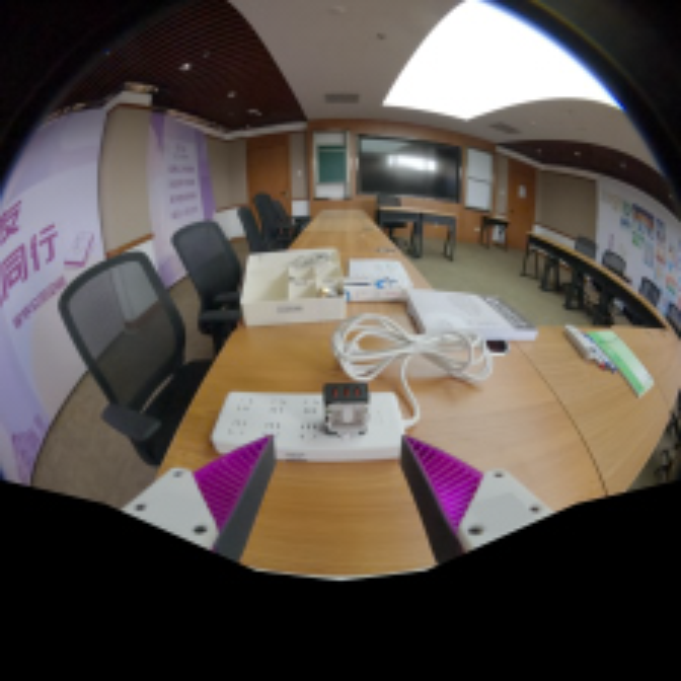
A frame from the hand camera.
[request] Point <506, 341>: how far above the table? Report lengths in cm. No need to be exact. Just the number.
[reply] 0
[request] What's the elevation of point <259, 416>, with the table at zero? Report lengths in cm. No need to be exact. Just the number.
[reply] 3
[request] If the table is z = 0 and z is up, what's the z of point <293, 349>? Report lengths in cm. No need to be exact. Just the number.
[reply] 0
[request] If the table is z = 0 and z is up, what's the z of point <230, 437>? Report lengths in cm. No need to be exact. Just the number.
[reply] 3
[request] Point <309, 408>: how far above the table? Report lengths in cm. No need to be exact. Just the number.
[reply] 3
